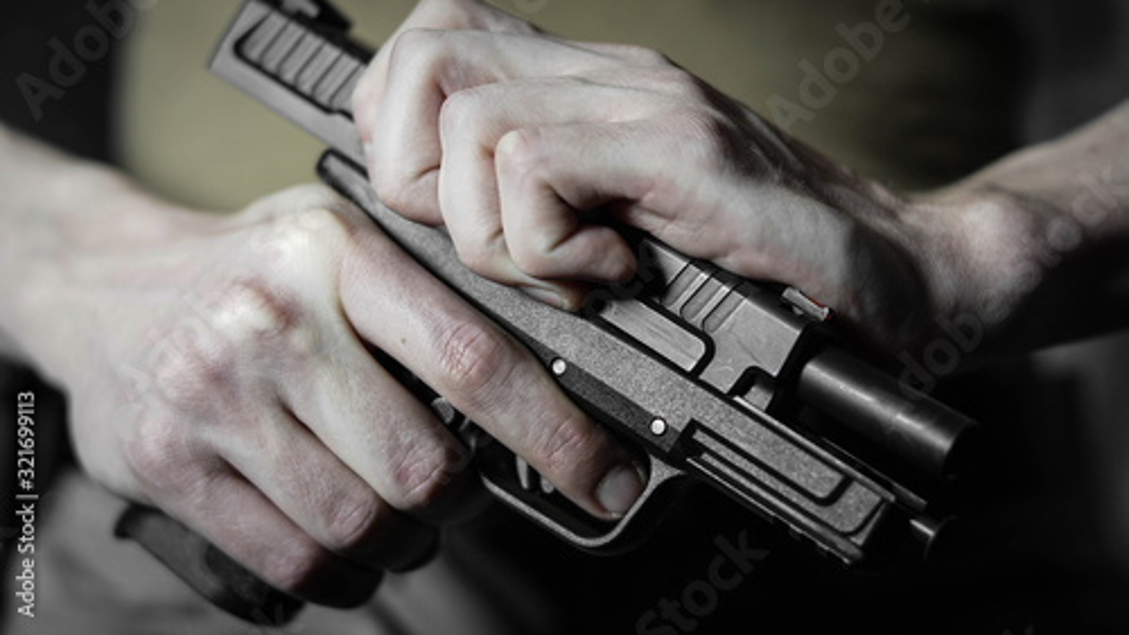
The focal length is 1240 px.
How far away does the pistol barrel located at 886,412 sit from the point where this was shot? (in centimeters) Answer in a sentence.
The pistol barrel located at 886,412 sits 25.3 cm from the camera.
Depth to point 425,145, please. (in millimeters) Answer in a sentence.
From the lens, point 425,145 is about 286 mm away.
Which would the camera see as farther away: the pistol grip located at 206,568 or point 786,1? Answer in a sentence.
From the camera's viewpoint, the farther of the pistol grip located at 206,568 and point 786,1 is point 786,1.
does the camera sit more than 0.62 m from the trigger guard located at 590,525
no
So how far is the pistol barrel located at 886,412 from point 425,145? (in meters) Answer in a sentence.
Taking depth into account, the pistol barrel located at 886,412 and point 425,145 are 0.119 m apart.
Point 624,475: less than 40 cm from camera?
yes
